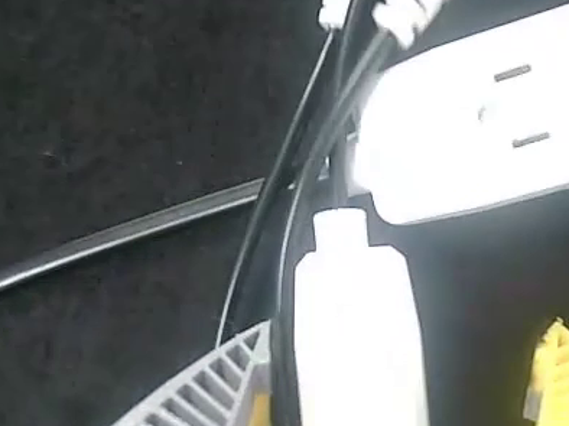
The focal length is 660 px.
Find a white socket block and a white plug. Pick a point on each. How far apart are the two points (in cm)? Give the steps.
White socket block: pixel (513, 114), depth: about 11.4 cm
White plug: pixel (358, 405), depth: about 10.3 cm
Offset in the image plane: about 5.5 cm
Depth offset = 11.4 - 10.3 = 1.1 cm
Total distance = sqrt(offset in the image plane^2 + depth offset^2) = sqrt(5.5^2 + 1.1^2) = 5.6 cm
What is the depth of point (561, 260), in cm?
13.2
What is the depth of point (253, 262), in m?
0.137
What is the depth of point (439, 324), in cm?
13.3
